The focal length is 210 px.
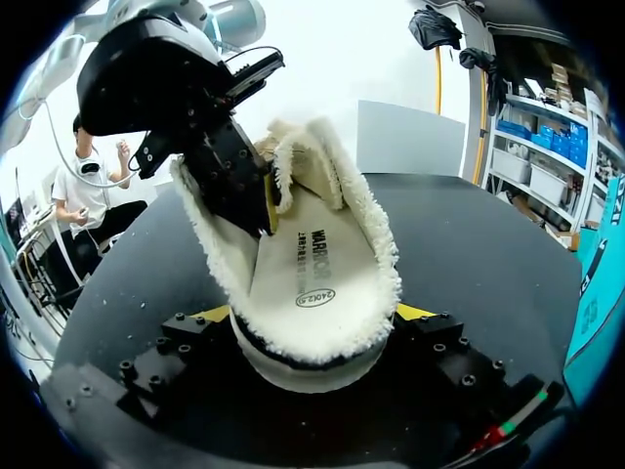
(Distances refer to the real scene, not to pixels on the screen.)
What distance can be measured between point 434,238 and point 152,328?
0.248m

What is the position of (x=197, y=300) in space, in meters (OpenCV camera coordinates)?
(-0.080, 0.045, 0.116)

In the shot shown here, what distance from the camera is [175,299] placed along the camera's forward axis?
11.4 cm

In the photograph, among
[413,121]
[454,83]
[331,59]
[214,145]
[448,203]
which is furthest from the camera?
[454,83]

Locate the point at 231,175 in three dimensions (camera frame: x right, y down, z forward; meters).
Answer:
(-0.048, -0.033, 0.107)

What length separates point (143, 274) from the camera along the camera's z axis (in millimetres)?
131

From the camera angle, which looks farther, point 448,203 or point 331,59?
point 331,59

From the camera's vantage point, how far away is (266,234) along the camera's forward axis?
134 millimetres

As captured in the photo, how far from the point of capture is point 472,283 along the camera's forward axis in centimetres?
12.5

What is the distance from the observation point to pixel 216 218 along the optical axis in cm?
11.4

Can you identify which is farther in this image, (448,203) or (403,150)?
(403,150)

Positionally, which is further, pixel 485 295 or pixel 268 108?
pixel 268 108

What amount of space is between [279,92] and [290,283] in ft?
4.895

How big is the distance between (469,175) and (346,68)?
63.37 inches

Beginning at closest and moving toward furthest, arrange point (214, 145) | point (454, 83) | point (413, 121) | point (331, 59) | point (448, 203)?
1. point (214, 145)
2. point (448, 203)
3. point (413, 121)
4. point (331, 59)
5. point (454, 83)

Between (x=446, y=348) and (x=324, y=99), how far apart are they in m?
1.565

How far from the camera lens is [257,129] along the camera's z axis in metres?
1.289

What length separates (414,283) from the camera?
132 millimetres

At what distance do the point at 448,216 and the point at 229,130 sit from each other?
0.842 feet

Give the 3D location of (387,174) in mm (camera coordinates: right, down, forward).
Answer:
(139, -115, 374)

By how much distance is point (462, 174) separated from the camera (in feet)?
5.549

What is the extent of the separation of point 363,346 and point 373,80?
67.25 inches

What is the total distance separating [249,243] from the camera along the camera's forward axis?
12.3 cm
